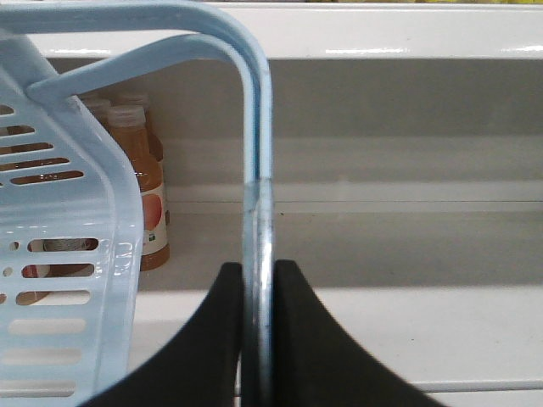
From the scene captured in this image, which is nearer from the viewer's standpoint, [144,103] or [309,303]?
[309,303]

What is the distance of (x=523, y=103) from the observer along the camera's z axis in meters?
0.58

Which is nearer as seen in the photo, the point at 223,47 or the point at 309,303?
the point at 309,303

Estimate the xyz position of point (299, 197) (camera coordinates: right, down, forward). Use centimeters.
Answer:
(5.4, 1.9, 63.8)

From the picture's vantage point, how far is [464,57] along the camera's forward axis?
0.26m

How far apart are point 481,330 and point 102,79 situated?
0.43 metres

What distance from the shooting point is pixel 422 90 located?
55.0 centimetres

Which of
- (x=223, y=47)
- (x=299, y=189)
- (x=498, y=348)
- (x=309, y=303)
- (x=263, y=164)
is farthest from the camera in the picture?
(x=299, y=189)

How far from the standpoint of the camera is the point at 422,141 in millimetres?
593

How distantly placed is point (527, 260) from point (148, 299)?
0.49 meters

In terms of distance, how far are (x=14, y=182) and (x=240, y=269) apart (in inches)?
7.62

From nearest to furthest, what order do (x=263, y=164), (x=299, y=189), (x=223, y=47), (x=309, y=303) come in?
(x=309, y=303), (x=263, y=164), (x=223, y=47), (x=299, y=189)

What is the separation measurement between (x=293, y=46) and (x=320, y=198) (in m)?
0.40

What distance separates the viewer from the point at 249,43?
0.13 m

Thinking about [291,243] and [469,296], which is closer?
[469,296]

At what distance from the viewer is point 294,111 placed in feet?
1.81

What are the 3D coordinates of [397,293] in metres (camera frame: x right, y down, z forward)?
(0.154, 0.126, 0.486)

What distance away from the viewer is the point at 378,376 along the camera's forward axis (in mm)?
69

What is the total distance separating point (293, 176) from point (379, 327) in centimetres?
25.2

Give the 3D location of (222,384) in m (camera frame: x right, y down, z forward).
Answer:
(-0.006, 0.030, 0.064)

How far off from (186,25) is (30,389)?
0.898 ft

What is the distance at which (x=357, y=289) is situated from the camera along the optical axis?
492mm

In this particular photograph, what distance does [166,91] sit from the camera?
1.718 ft
